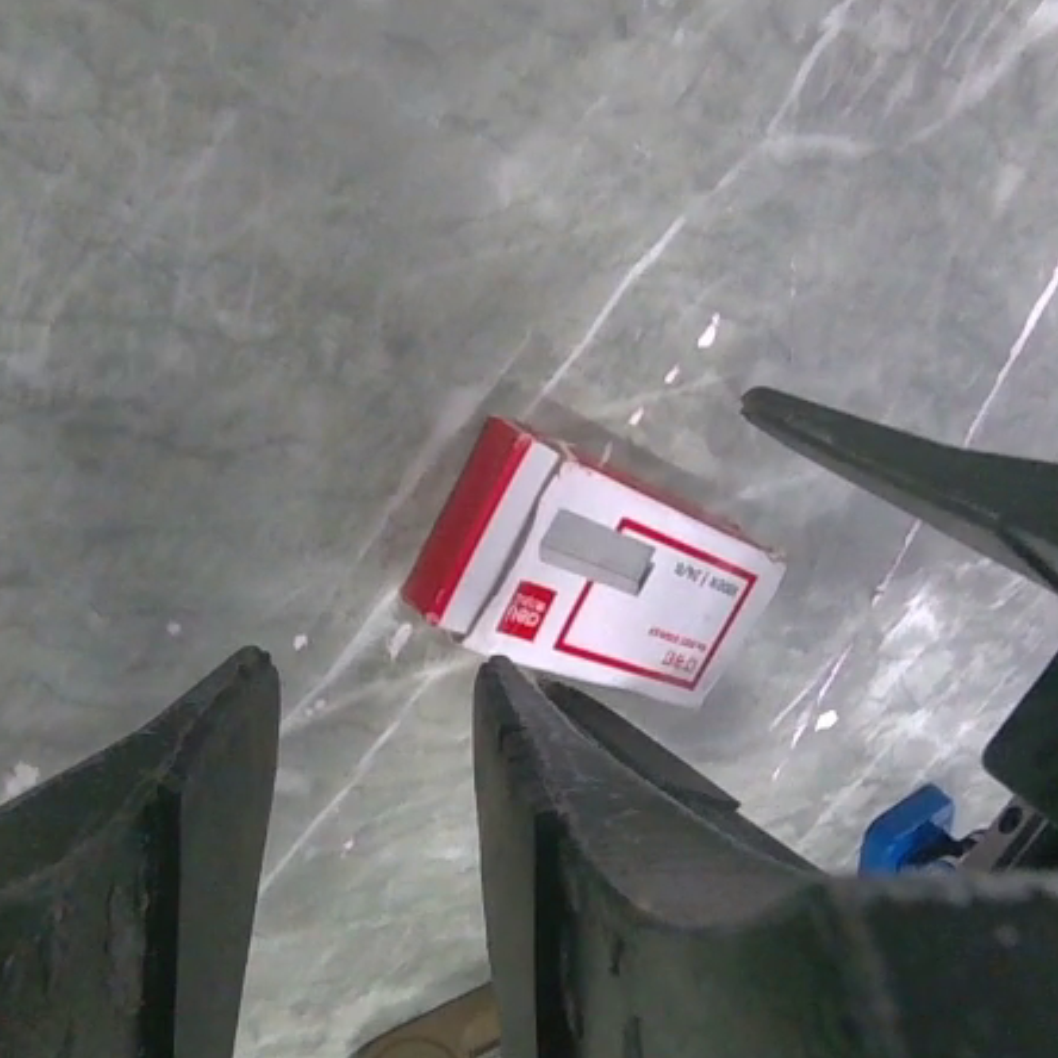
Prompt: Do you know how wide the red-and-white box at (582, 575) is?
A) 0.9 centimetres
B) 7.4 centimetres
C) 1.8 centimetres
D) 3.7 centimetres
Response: D) 3.7 centimetres

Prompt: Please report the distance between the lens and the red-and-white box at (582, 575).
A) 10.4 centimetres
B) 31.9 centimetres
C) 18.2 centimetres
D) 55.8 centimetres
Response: C) 18.2 centimetres

